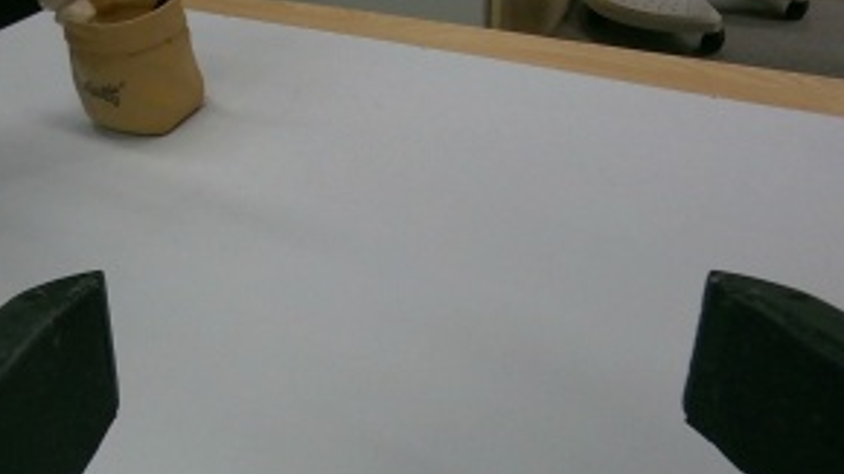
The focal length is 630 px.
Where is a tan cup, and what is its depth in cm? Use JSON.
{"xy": [141, 85], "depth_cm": 39.3}
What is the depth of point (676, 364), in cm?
24.1
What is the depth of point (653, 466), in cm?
21.2
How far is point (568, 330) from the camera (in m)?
0.260
